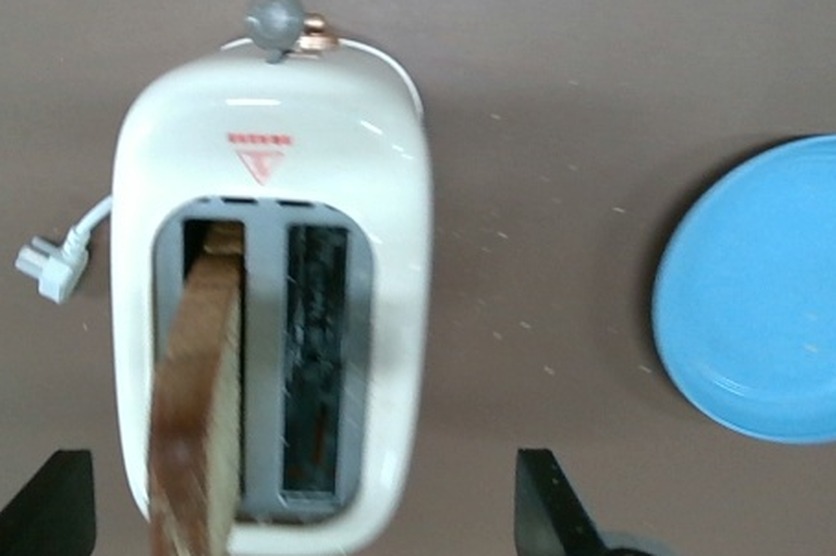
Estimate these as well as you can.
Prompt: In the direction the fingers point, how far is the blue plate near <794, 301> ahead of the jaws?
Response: 27.6 centimeters more.

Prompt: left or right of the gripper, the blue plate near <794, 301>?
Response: I'm going with right.

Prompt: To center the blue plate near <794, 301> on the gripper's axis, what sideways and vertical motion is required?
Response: Go 28.6 centimeters right and 2.9 centimeters down.

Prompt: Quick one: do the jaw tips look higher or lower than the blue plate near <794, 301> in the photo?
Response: The jaw tips are lower in the photo.

